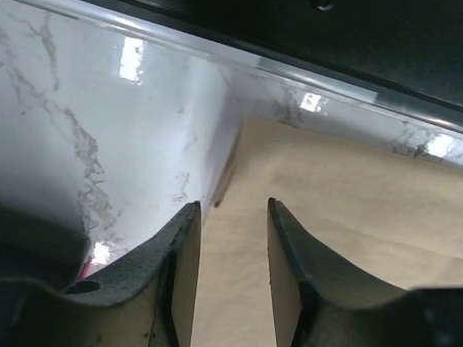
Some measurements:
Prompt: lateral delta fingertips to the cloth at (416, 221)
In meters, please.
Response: right 0.097

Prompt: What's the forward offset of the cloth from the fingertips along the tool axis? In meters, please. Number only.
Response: 0.029

